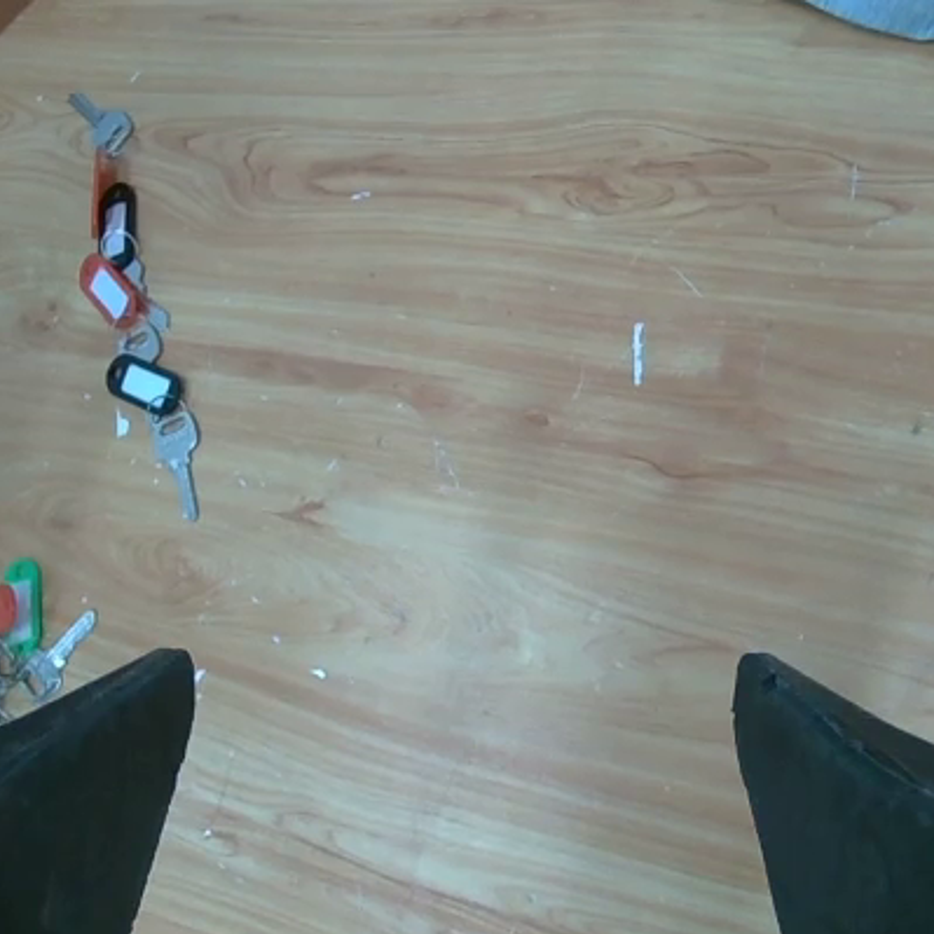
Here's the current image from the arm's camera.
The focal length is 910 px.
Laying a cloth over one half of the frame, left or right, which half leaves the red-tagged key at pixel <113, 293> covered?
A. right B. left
B.
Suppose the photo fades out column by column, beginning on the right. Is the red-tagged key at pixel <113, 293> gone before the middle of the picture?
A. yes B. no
B.
